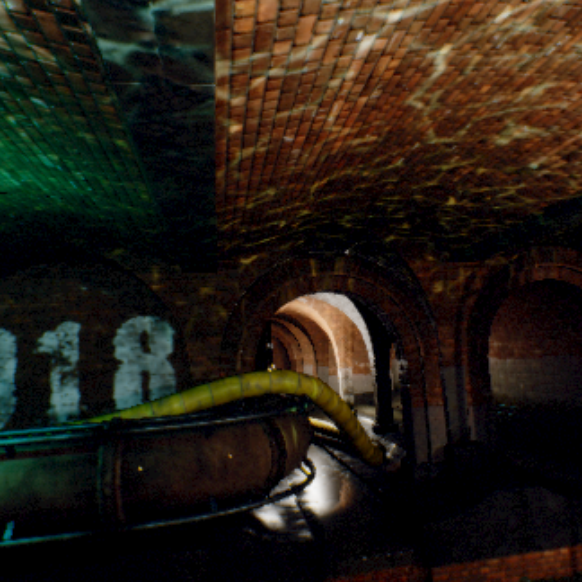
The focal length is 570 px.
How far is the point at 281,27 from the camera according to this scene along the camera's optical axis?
3.13 meters

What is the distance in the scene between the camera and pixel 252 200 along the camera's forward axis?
670 centimetres

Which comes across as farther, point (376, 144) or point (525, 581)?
point (525, 581)

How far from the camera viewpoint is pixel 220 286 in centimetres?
1074

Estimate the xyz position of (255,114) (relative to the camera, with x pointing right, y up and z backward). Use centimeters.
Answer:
(-24, 132, -423)

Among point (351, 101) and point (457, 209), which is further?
point (457, 209)

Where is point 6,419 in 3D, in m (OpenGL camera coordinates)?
(-5.00, -2.24, -10.86)

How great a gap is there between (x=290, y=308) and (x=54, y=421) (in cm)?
1301

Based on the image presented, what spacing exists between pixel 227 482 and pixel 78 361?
5022 mm

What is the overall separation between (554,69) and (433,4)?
153 centimetres

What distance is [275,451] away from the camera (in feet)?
25.3

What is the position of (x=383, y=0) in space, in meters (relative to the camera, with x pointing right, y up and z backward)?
(0.53, 1.64, -3.11)

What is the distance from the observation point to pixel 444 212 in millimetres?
8424

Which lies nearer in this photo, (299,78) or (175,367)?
(299,78)

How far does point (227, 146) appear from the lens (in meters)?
4.74

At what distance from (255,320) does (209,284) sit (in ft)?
4.57

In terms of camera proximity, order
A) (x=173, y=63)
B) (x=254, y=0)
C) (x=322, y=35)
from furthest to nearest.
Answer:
(x=322, y=35)
(x=173, y=63)
(x=254, y=0)

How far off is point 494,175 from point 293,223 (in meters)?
3.16

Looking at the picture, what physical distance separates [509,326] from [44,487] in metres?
15.3

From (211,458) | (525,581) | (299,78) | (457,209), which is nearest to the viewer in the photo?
(299,78)

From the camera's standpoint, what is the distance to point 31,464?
695 cm

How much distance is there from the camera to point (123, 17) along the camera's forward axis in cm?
262

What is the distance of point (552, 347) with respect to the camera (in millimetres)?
16203
